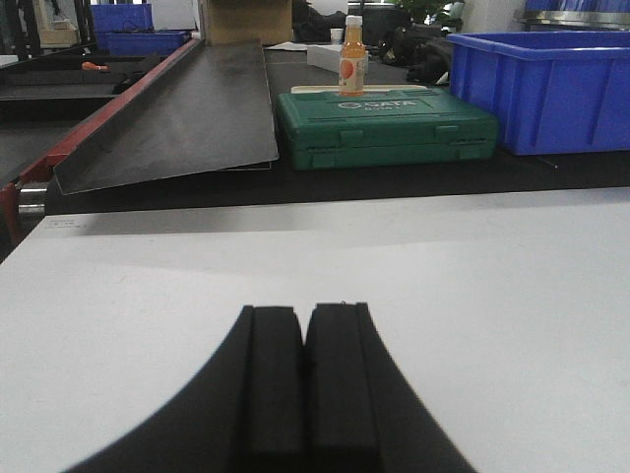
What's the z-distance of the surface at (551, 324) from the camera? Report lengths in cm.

47.4 cm, roughly.

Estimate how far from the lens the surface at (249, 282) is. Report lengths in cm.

54.8 cm, roughly.

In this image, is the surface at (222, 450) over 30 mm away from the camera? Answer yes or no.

yes

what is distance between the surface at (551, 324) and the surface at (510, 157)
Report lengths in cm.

About 42.5 cm, straight-line.

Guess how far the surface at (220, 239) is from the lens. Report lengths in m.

Roughly 0.643 m.

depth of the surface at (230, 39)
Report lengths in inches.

Roughly 101.4 in.

